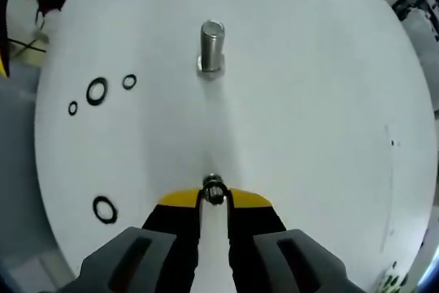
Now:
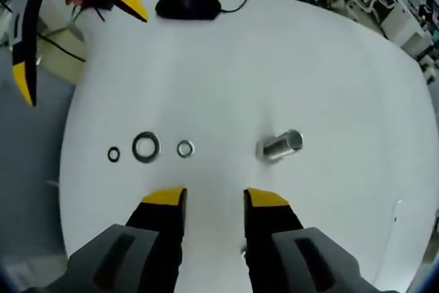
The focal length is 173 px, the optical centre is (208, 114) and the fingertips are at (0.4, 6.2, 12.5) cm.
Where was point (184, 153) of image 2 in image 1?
[129, 85]
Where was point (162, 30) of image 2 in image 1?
[107, 0]
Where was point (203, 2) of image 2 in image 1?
out of view
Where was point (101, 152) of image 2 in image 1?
[63, 110]
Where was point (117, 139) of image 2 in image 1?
[74, 94]
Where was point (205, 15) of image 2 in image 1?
out of view
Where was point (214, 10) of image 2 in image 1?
out of view
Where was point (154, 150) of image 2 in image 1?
[104, 91]
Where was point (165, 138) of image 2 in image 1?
[111, 77]
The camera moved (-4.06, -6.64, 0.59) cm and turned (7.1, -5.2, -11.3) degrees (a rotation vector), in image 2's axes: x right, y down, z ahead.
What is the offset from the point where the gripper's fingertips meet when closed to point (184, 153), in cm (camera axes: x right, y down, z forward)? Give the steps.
Same point in image 1: (129, 85)
Lens distortion: too large to triangulate
Depth by eye ≈ 18.4 cm
Right of the camera = (x − centre x) × depth / focal length = (184 − 208) × 18.4 / 173 = -2.6 cm
Down from the camera = (y − centre y) × depth / focal length = (153 − 114) × 18.4 / 173 = 4.1 cm
Offset = (right, down, depth) − fingertips = (-2.6, 4.1, 18.4) − (0.4, 6.2, 12.5) = (-3.0, -2.1, 5.9) cm
Between the fingers? no
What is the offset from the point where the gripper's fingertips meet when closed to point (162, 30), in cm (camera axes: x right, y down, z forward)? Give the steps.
Same point in image 1: (107, 0)
Lens distortion: too large to triangulate
Depth by eye ≈ 24.5 cm
Right of the camera ≈ -7.2 cm
Down from the camera ≈ -13.4 cm
Offset = (right, down, depth) − fingertips = (-7.2, -13.4, 24.5) − (0.4, 6.2, 12.5) = (-7.6, -19.6, 12.0) cm
Between the fingers? no
